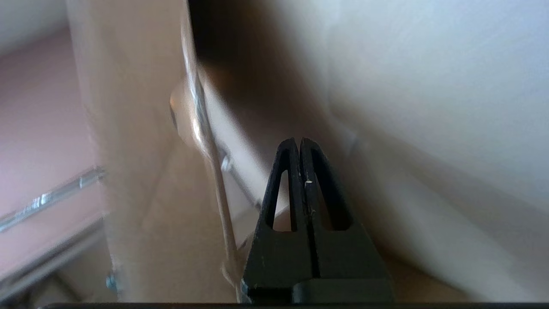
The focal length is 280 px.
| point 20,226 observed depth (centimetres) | 93.1 |
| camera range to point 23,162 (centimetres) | 93.7 |
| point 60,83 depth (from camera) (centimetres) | 96.8 |
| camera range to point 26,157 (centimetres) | 93.9 |
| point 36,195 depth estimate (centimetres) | 94.1 |
